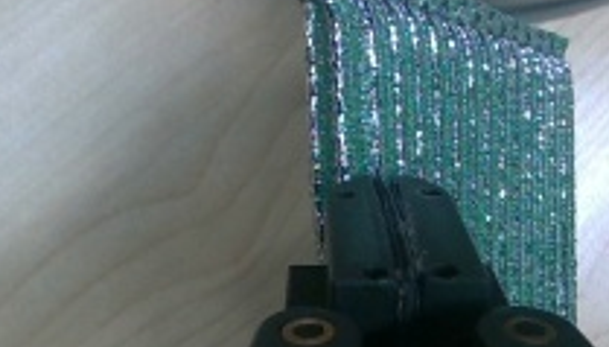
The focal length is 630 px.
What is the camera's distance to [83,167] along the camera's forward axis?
19.1cm

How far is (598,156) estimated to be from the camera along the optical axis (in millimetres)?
207

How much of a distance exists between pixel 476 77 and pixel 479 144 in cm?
1.7

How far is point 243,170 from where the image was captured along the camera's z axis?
0.640 feet

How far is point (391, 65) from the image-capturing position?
0.140 m

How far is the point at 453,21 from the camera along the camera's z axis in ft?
0.526

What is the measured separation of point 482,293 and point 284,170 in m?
0.121

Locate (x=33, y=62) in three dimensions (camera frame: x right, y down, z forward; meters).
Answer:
(-0.080, -0.033, 0.191)

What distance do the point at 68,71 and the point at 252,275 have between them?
8.2 centimetres

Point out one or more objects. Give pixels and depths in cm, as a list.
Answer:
- sparkling cloth [450,109]: 15.4 cm

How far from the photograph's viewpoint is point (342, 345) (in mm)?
70

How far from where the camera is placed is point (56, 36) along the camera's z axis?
19.3 cm

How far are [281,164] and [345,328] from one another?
0.410ft

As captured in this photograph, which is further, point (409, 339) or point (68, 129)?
point (68, 129)

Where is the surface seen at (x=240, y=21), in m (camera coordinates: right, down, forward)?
(-0.019, -0.046, 0.198)

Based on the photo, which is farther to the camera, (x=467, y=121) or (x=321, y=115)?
(x=467, y=121)

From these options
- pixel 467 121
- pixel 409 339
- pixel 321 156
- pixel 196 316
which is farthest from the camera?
pixel 196 316

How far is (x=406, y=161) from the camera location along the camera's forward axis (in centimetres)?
14.0
